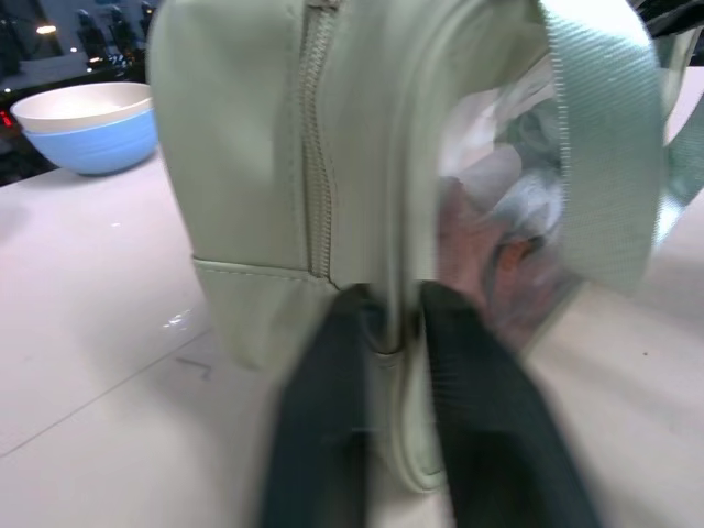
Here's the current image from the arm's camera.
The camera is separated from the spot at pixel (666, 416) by 16 centimetres.
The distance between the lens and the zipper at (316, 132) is 11 centimetres.
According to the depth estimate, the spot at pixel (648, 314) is 21 centimetres from the camera.
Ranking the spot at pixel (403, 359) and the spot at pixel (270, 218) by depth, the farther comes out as the spot at pixel (270, 218).
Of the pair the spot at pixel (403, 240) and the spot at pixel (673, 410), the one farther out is the spot at pixel (673, 410).
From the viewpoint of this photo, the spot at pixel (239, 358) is 17 centimetres away.
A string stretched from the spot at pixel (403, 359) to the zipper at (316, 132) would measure 6 centimetres.
